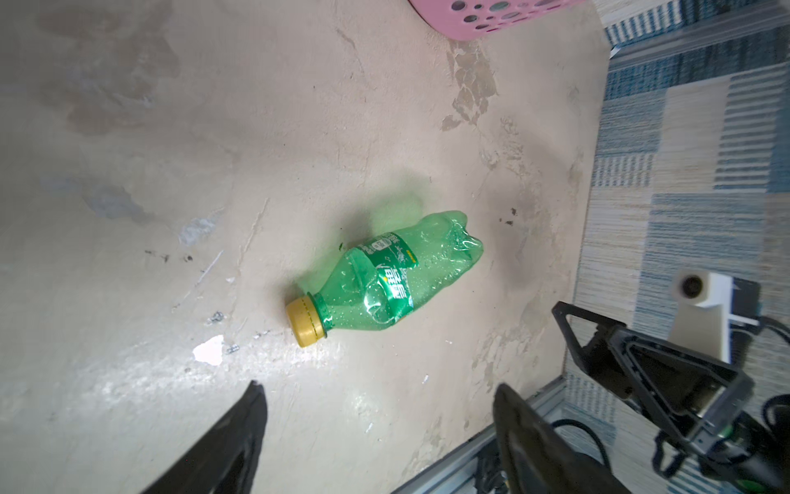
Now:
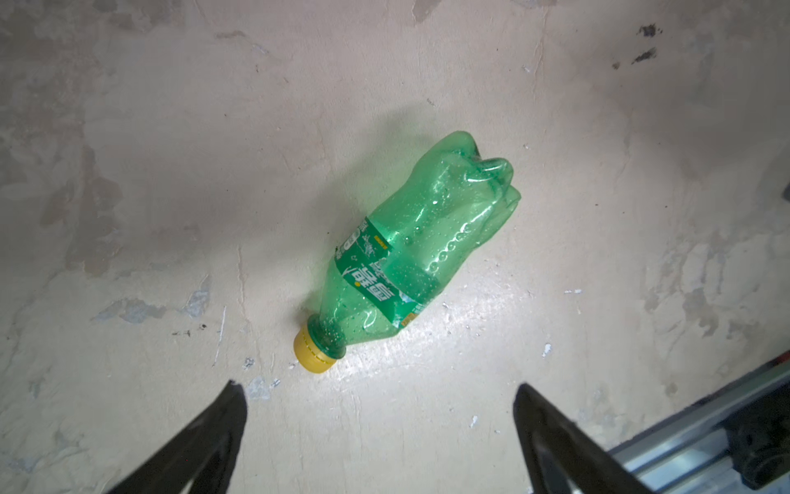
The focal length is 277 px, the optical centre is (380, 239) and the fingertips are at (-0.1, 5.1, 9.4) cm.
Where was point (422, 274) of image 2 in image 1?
[424, 290]
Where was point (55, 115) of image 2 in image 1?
out of view
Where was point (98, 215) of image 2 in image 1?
[133, 72]
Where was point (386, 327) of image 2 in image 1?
[387, 320]
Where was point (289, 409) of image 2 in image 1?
[233, 382]
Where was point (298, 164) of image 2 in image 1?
[345, 163]
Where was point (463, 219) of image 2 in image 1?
[454, 265]
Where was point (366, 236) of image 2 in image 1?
[398, 247]
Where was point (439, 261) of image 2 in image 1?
[433, 286]
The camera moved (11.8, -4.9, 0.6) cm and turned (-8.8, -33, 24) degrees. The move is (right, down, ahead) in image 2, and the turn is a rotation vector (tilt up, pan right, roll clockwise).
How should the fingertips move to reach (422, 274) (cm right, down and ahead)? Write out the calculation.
In image 1: (424, 290)
Lens distortion: small
Without the rotation = (424, 290) rotated by (8.8, 33, -24) degrees = (638, 186)
Disparity in x = 638 - 422 = 216 px
Pixels from centre = 638 - 380 = 258 px
Depth = (focal length × move right - pixels from centre × move ahead) / disparity = (277 × 11.8 - 258 × 0.6) / 216 = (3268.6 - 154.8) / 216 = 3113.8 / 216 = 14.4 cm
Right of the camera = (x - centre x) × depth / focal length = (422 - 380) × 14.4 / 277 = 2.2 cm
Down from the camera = (y - centre y) × depth / focal length = (274 - 239) × 14.4 / 277 = 1.8 cm
From the fingertips = (right, down, depth) - fingertips = (2.2, 1.8, 14.4) - (-0.1, 5.1, 9.4) = (2.3, -3.3, 5.0) cm
Would the fingertips close on that exact spot? no
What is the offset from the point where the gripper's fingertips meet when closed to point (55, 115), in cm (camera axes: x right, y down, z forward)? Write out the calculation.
In image 1: out of view, so can't triangulate
Depth by eye ≈ 16.4 cm
Right of the camera ≈ -19.4 cm
Down from the camera ≈ -6.9 cm
From the fingertips = (right, down, depth) - fingertips = (-19.4, -6.9, 16.4) - (-0.1, 5.1, 9.4) = (-19.3, -12.0, 7.0) cm
Would the fingertips close on that exact spot? no
